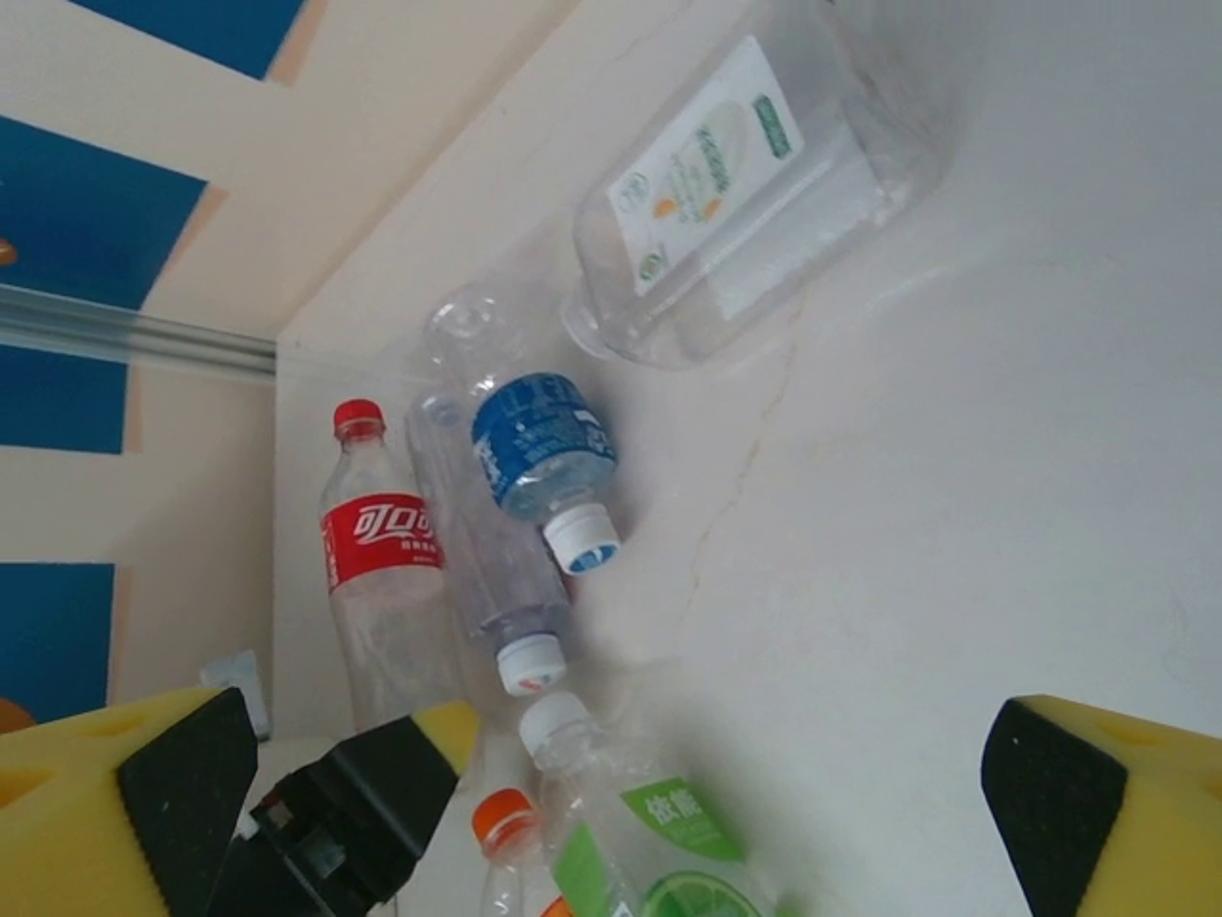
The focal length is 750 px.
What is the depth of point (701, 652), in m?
0.33
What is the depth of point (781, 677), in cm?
29.4
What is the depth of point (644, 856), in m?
0.27
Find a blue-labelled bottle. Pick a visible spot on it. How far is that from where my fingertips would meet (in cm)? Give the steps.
Where the fingertips would meet: at (617, 726), depth ≈ 9.4 cm
Blue-labelled bottle: at (545, 453), depth ≈ 34.5 cm
Ahead = object depth − fingertip depth = 34.5 − 9.4 = 25.1 cm
Right of the fingertips ≈ -3.0 cm
Down from the fingertips ≈ -3.6 cm
Distance = √(ahead² + right² + down²) = √(25.1² + (-3.0)² + (-3.6)²) = 25.5 cm
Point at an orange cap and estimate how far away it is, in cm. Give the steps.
Pixel: (503, 807)
Edge pixels: (474, 830), (525, 797)
Span in the image = √((525 − 474)² + (830 − 797)²) = 61 px
Physical span ≈ 3.0 cm
Distance = focal length × physical span ÷ span in the image = 750 × 3.0 ÷ 61 = 36.9 cm
